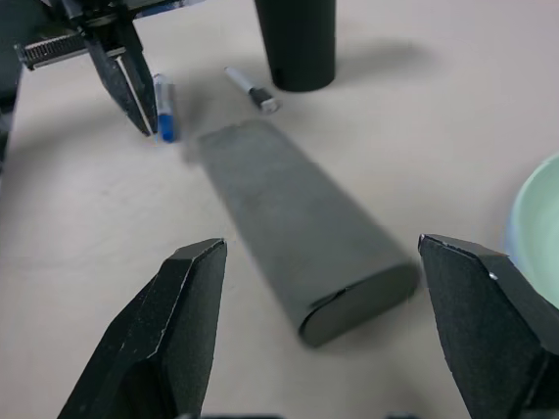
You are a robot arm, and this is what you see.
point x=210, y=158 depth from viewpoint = 23 cm
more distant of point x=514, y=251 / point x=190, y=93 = point x=190, y=93
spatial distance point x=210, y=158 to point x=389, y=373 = 15 cm
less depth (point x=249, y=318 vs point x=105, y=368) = point x=105, y=368
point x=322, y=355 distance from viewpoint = 15 cm
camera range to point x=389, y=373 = 14 cm
